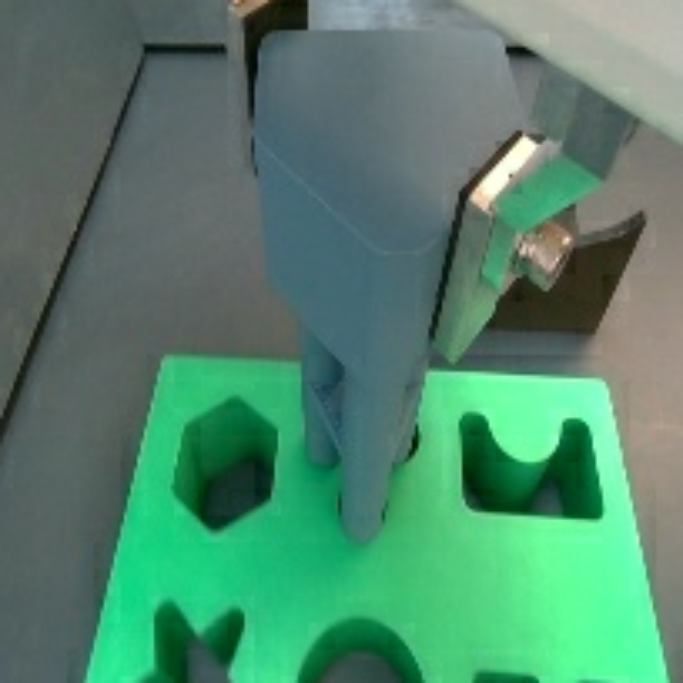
Query: The spot at pixel (460,383) nearer to the lens than the spot at pixel (122,108)? Return a boolean.
Result: True
Query: The spot at pixel (349,8) nearer to the lens than the spot at pixel (584,523)? Return a boolean.
Result: False
Query: The spot at pixel (5,587) nearer to the lens than the spot at pixel (430,145)? Return a boolean.
Result: False
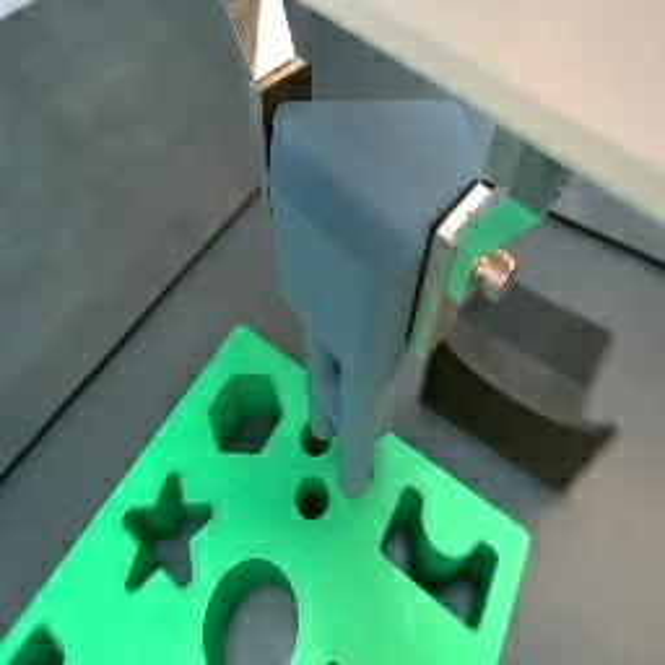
Query: The spot at pixel (648,507) nearer to the lens than the spot at pixel (84,240)? Return a boolean.
Result: True
Query: The spot at pixel (388,125) nearer to the lens than the spot at pixel (435,528)? Return a boolean.
Result: True
Query: The spot at pixel (302,461) nearer to the lens than the spot at pixel (653,375)? Return a boolean.
Result: True
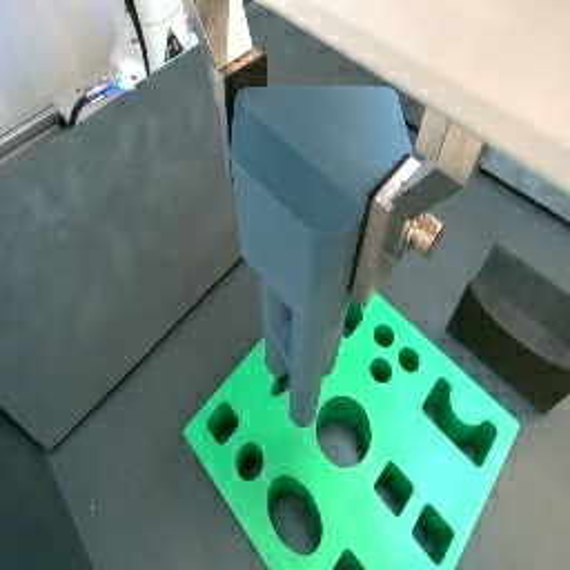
Query: The spot at pixel (156,464) nearer to the lens than the spot at pixel (92,181)? Return a boolean.
Result: False
Query: The spot at pixel (357,143) nearer to the lens than the spot at pixel (392,274)? Return a boolean.
Result: True
Query: The spot at pixel (535,455) nearer to the lens than the spot at pixel (225,232)? Return a boolean.
Result: True
